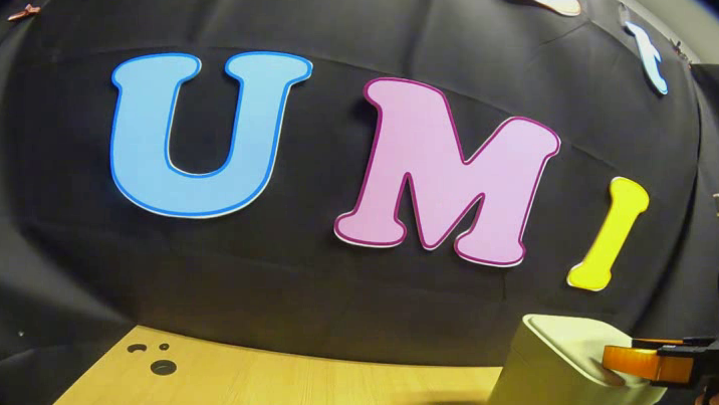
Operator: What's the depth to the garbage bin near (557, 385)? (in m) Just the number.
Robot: 0.241
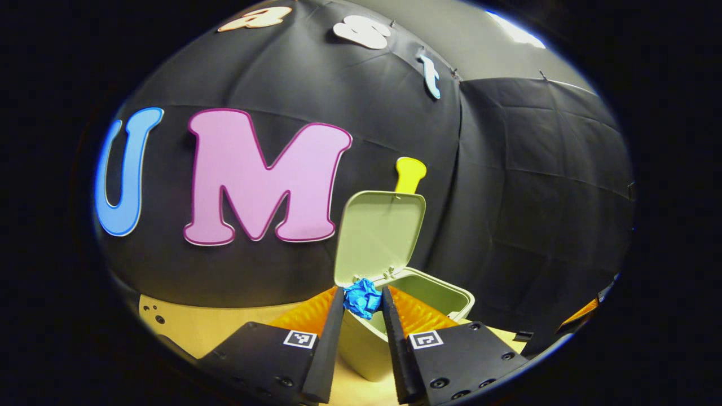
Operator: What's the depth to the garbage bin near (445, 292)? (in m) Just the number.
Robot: 0.289
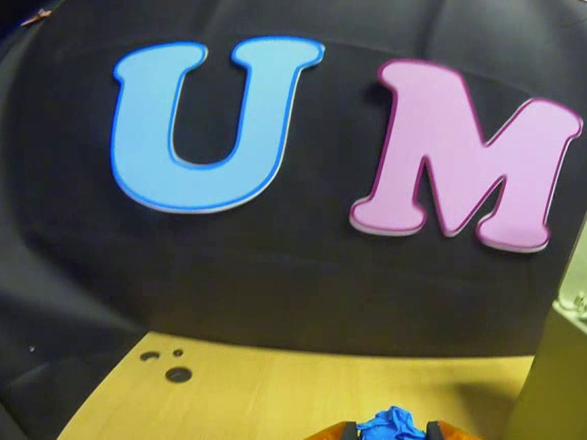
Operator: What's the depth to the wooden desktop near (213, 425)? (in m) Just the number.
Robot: 0.392
